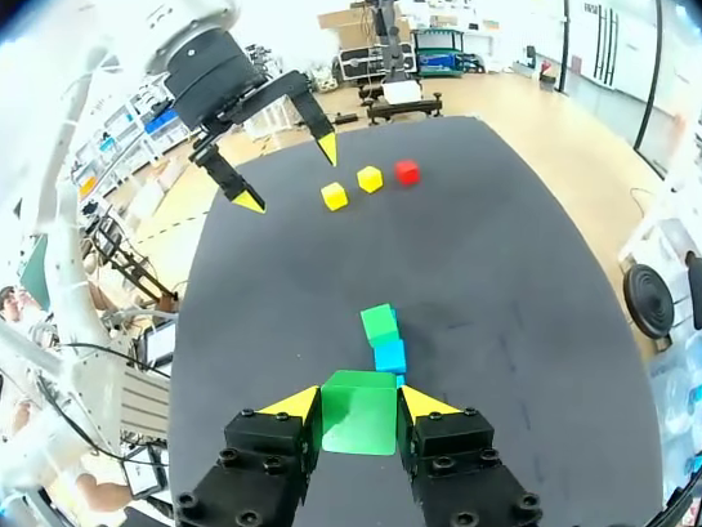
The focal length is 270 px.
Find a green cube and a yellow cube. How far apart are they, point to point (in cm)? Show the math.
Green cube: pixel (379, 320), depth ~ 26.1 cm
Yellow cube: pixel (370, 178), depth ~ 42.7 cm
Offset in the image plane ~ 21.5 cm
Depth offset = 42.7 - 26.1 = 16.6 cm
Total distance = sqrt(offset in the image plane**2 + depth offset**2) = sqrt(21.5**2 + 16.6**2) = 27.2 cm
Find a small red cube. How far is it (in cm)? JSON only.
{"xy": [407, 172], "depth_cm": 42.5}
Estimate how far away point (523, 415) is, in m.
0.238
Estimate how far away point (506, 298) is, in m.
0.311
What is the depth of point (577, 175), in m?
1.421
